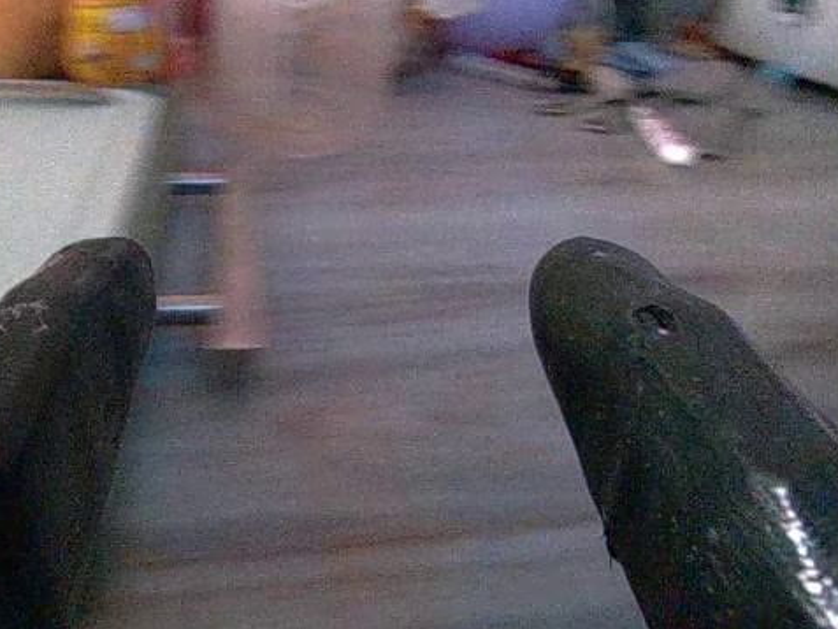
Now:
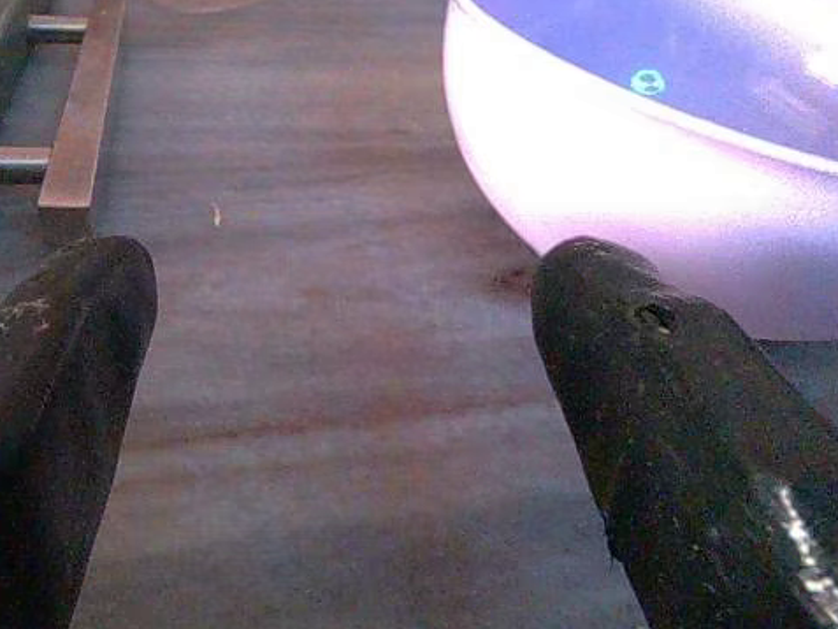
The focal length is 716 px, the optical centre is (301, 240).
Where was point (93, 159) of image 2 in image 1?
[242, 302]
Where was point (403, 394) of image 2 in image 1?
[513, 506]
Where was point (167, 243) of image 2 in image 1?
[303, 372]
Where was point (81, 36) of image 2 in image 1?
[215, 189]
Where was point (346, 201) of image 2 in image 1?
[448, 332]
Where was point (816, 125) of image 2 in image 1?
out of view
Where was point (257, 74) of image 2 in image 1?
[358, 215]
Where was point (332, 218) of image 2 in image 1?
[438, 349]
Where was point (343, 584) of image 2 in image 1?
out of view
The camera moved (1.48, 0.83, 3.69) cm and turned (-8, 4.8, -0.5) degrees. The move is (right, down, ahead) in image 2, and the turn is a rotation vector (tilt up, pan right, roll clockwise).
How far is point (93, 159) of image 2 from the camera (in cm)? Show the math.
Same point in image 1: (242, 302)
Lens distortion: small
Without the rotation = (242, 302) rotated by (8, -4.8, 0.5) degrees = (181, 201)
Parallax in x = 181 - 93 = 88 px
Pixels from centre = 181 - 301 = -120 px
Depth = (focal length * move right - pixels from centre * move ahead) / parallax = (716 * 1.48 - (-120) * 3.69) / 88 = (1059.68 - (-442.8)) / 88 = 1502.48 / 88 = 17.1 cm
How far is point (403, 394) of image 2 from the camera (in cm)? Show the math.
Same point in image 1: (513, 506)
Lens distortion: small
Without the rotation = (513, 506) rotated by (8, -4.8, 0.5) degrees = (440, 394)
Parallax in x = 440 - 403 = 37 px
Pixels from centre = 440 - 301 = 139 px
Depth = (focal length * move right - pixels from centre * move ahead) / parallax = (716 * 1.48 - 139 * 3.69) / 37 = (1059.68 - 512.91) / 37 = 546.77 / 37 = 14.8 cm
